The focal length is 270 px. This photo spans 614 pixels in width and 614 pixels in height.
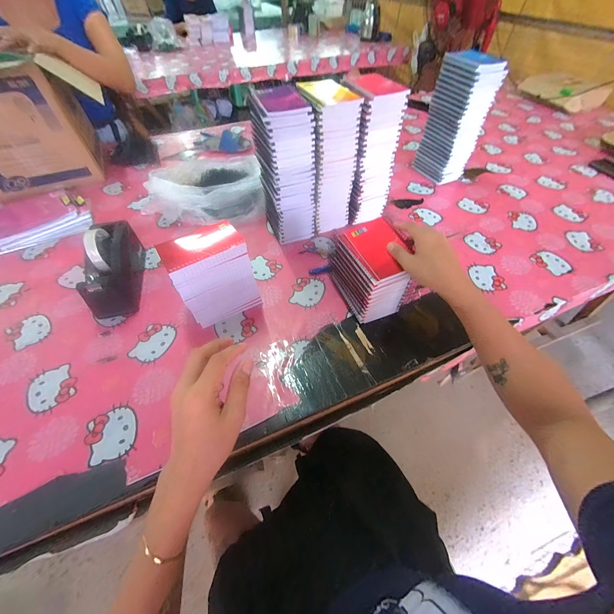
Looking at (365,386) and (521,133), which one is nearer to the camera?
(365,386)

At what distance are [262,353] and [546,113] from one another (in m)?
1.685

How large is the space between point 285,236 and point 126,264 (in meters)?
0.353

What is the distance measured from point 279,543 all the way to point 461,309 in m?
0.489

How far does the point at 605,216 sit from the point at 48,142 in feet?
5.279

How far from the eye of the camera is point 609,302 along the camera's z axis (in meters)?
1.398

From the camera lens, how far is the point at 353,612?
355mm

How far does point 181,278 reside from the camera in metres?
0.433

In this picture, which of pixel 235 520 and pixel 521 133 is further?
pixel 521 133

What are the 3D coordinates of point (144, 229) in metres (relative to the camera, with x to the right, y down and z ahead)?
(-0.447, -0.212, 0.743)

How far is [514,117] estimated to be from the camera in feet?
4.014

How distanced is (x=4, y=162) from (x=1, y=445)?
82.1 cm

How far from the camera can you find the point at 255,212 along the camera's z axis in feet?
2.386

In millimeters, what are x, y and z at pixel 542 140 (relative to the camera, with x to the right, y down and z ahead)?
(934, -661, 1071)

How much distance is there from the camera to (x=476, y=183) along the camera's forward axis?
86.8cm

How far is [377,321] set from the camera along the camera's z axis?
1.801 ft

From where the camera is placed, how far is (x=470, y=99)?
687 millimetres

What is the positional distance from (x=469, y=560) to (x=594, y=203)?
130.3 centimetres

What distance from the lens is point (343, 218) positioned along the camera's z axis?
710 millimetres

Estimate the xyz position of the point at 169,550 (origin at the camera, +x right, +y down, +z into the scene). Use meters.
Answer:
(-0.124, 0.219, 0.243)

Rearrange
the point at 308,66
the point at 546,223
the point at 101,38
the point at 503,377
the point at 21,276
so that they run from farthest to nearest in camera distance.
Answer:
the point at 308,66, the point at 101,38, the point at 546,223, the point at 21,276, the point at 503,377

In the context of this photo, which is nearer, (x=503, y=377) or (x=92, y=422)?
(x=503, y=377)

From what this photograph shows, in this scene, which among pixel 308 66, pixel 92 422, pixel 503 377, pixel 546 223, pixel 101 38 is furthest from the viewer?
pixel 308 66
